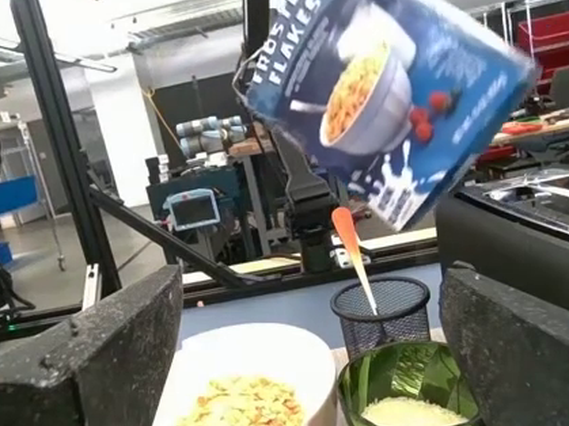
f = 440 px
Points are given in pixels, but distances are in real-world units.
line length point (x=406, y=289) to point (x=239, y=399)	18.6 centimetres
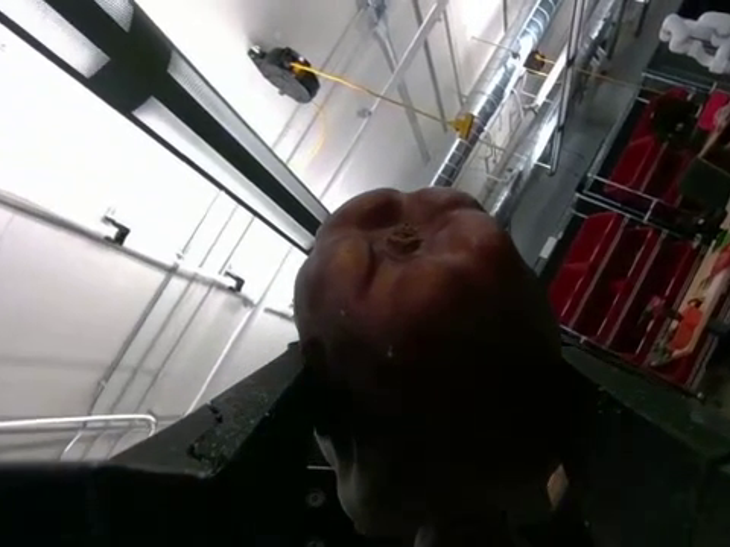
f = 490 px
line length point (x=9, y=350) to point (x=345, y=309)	274.9 centimetres
